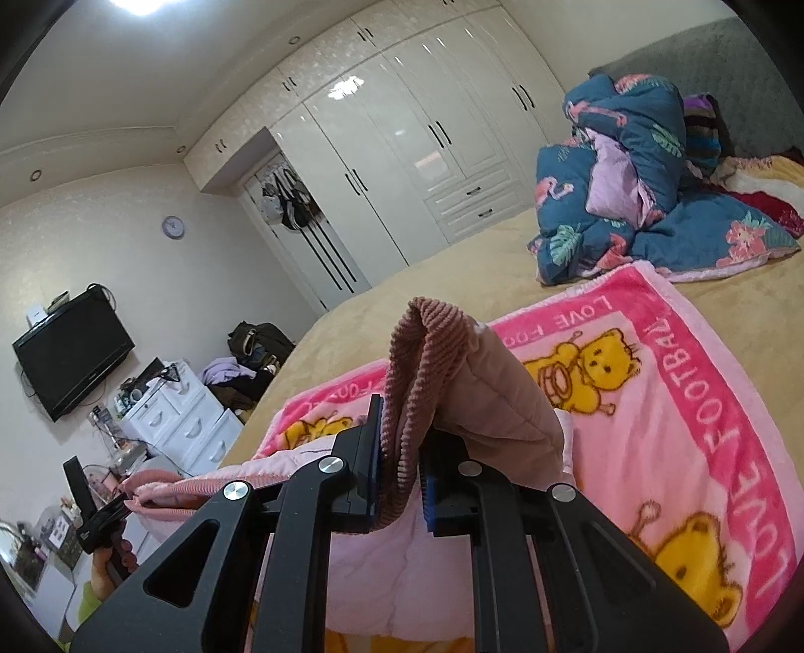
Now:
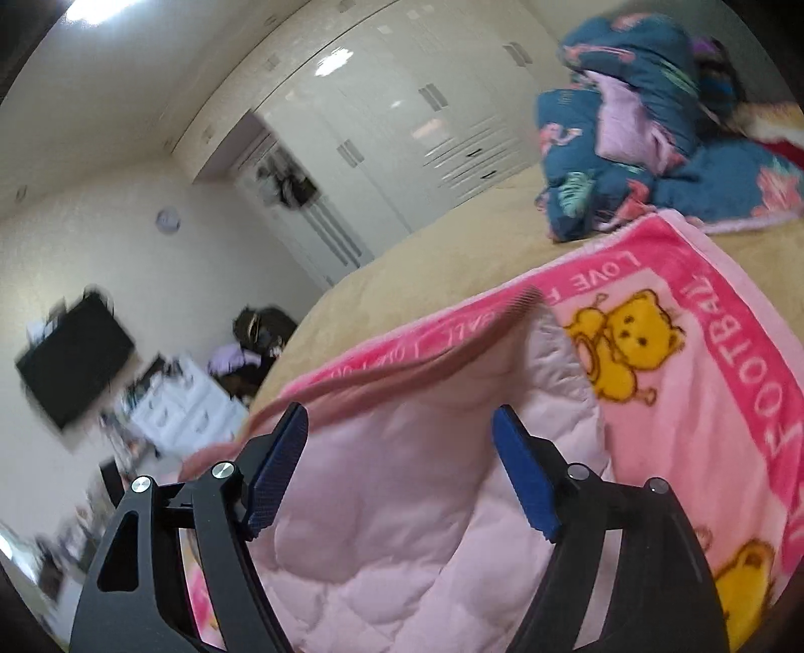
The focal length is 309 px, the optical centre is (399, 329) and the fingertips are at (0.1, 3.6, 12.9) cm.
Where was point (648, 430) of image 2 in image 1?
[608, 434]
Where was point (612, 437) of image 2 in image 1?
[579, 439]
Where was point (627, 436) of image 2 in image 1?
[591, 438]
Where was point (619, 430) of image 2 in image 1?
[585, 434]
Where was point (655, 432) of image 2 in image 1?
[613, 435]
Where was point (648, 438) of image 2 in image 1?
[608, 439]
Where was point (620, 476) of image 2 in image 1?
[585, 466]
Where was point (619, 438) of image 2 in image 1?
[585, 439]
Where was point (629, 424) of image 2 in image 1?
[593, 430]
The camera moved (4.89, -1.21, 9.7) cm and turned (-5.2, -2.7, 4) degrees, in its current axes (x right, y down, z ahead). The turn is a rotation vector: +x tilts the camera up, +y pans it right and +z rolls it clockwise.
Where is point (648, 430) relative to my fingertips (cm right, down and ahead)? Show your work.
Match in image 1: (608, 434)
Lens distortion: too large to triangulate
Depth ≈ 21.8 cm
Right of the camera ≈ 24.5 cm
Down from the camera ≈ 9.9 cm
From the fingertips = (right, down, depth) - fingertips = (24.5, 9.9, 21.8) - (0.1, 3.6, 12.9) = (24.4, 6.3, 8.9) cm
Between the fingers? no
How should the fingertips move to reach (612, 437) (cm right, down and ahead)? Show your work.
Match in image 1: (579, 439)
Lens distortion: too large to triangulate
Depth ≈ 24.6 cm
Right of the camera ≈ 21.8 cm
Down from the camera ≈ 11.0 cm
From the fingertips = (right, down, depth) - fingertips = (21.8, 11.0, 24.6) - (0.1, 3.6, 12.9) = (21.7, 7.4, 11.7) cm
Between the fingers? no
